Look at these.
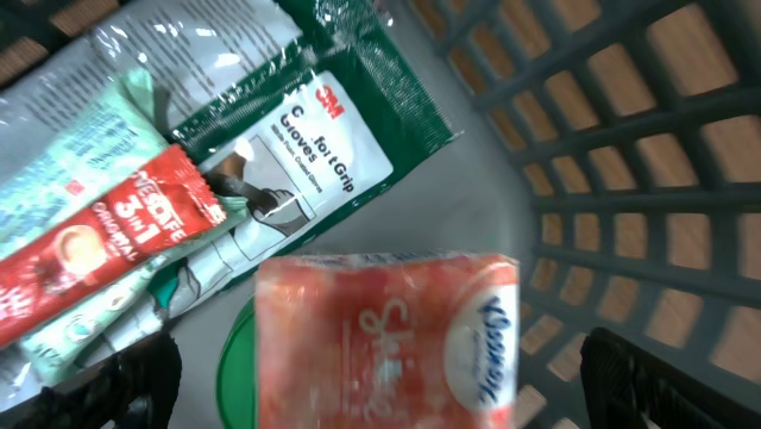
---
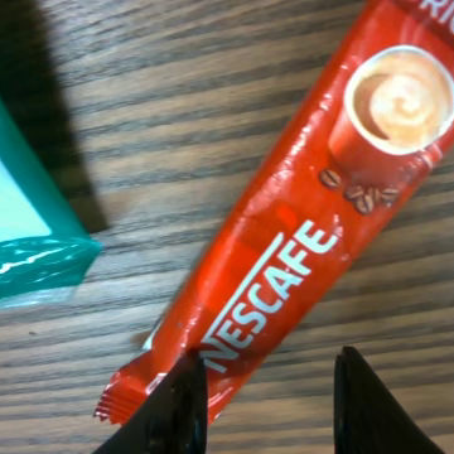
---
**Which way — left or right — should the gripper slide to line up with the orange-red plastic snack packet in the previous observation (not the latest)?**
Left

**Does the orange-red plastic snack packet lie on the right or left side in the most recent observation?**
Right

